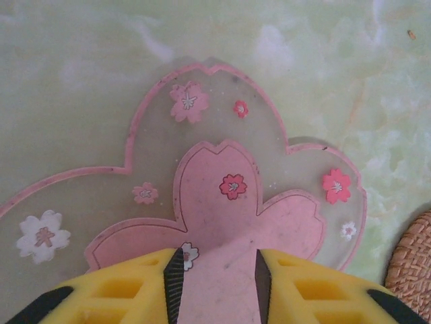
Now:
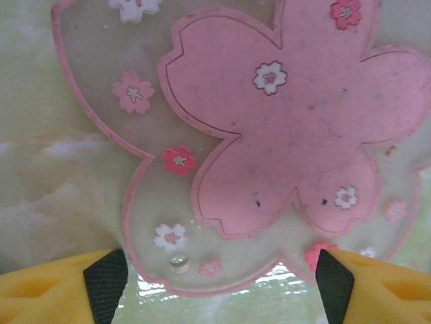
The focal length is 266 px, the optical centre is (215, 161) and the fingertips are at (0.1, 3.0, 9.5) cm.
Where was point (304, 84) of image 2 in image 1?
[215, 250]
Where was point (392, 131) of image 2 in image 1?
[303, 255]
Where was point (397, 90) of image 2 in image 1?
[295, 225]
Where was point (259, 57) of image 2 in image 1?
[171, 244]
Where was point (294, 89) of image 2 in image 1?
[208, 258]
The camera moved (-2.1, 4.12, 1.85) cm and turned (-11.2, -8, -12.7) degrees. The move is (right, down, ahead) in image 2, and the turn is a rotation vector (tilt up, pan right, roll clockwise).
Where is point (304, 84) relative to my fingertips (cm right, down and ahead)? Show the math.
Match in image 1: (215, 250)
Lens distortion: small
With the camera's turn undone = (215, 250) rotated by (11.2, 8, 12.7) degrees = (238, 198)
Shift in y = 198 - 84 = 114 px
Pixels from centre = 198 - 161 = 37 px
Depth = (focal length × move down - pixels from centre × move ahead) / shift = (266 × 4.12 - 37 × 1.85) / 114 = (1095.92 - 68.45) / 114 = 1027.47 / 114 = 9.0 cm
Right of the camera = (x - centre x) × depth / focal length = (304 - 215) × 9.0 / 266 = 3.0 cm
Down from the camera = (y - centre y) × depth / focal length = (84 - 161) × 9.0 / 266 = -2.6 cm
From the fingertips = (right, down, depth) - fingertips = (3.0, -2.6, 9.0) - (0.1, 3.0, 9.5) = (2.9, -5.6, -0.5) cm
Between the fingers? no
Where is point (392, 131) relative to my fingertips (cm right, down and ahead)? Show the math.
Match in image 1: (303, 255)
Lens distortion: small
With the camera's turn undone = (303, 255) rotated by (11.2, 8, 12.7) degrees = (322, 224)
Shift in y = 224 - 131 = 93 px
Pixels from centre = 224 - 161 = 63 px
Depth = (focal length × move down - pixels from centre × move ahead) / shift = (266 × 4.12 - 63 × 1.85) / 93 = (1095.92 - 116.55) / 93 = 979.37 / 93 = 10.5 cm
Right of the camera = (x - centre x) × depth / focal length = (392 - 215) × 10.5 / 266 = 7.0 cm
Down from the camera = (y - centre y) × depth / focal length = (131 - 161) × 10.5 / 266 = -1.2 cm
From the fingertips = (right, down, depth) - fingertips = (7.0, -1.2, 10.5) - (0.1, 3.0, 9.5) = (6.9, -4.2, 1.0) cm
Between the fingers? no
